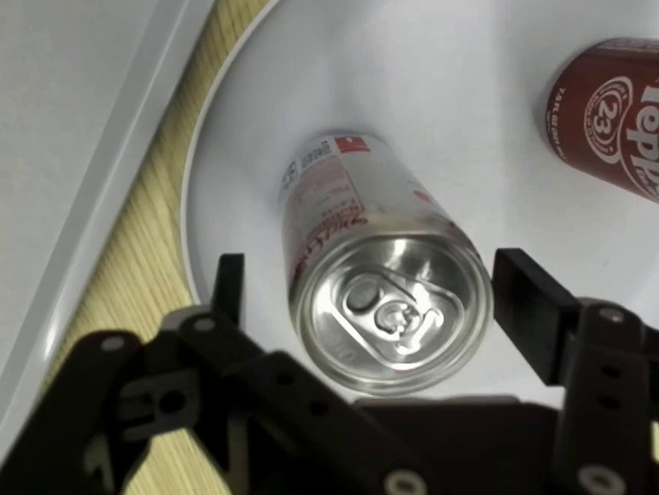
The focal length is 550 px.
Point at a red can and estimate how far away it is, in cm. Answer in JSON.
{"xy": [647, 132], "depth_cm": 17.8}
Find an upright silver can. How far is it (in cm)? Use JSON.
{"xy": [384, 261], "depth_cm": 14.6}
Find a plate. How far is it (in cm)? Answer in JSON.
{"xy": [421, 44], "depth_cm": 22.5}
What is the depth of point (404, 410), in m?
0.093
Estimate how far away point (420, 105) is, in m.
0.235
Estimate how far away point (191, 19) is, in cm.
20.3
